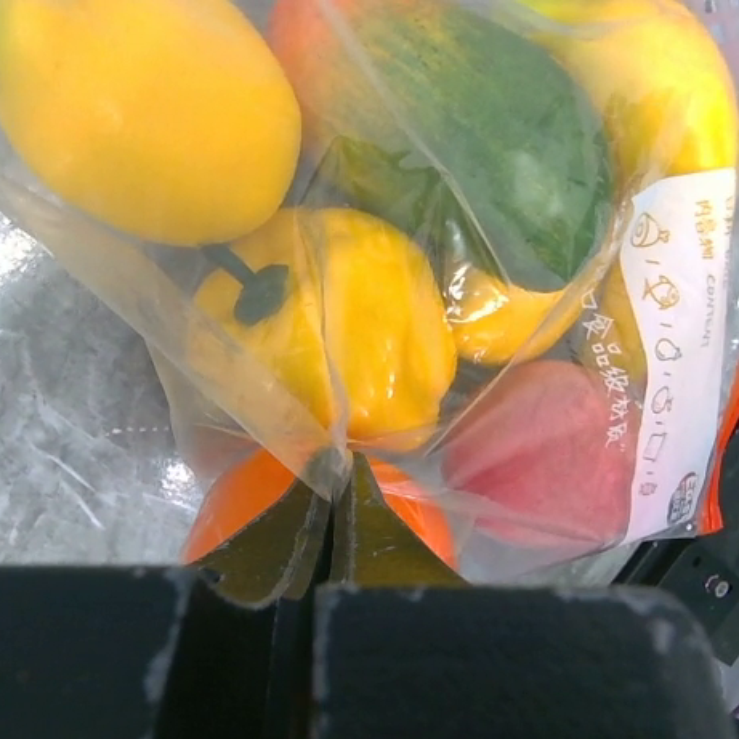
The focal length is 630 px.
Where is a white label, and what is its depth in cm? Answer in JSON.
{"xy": [678, 239], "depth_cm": 18.5}
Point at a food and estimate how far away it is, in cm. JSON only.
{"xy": [151, 111], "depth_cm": 16.5}
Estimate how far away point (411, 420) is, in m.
0.173
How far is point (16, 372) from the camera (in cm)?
21.3
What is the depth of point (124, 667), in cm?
3.1
